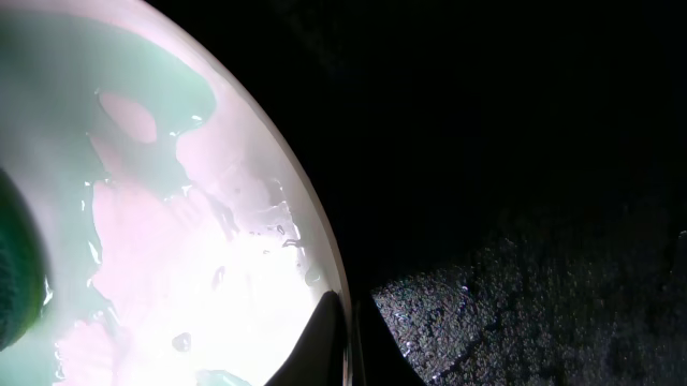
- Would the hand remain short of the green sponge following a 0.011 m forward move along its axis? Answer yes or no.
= Yes.
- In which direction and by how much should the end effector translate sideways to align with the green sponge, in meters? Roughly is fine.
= 0.11 to the left
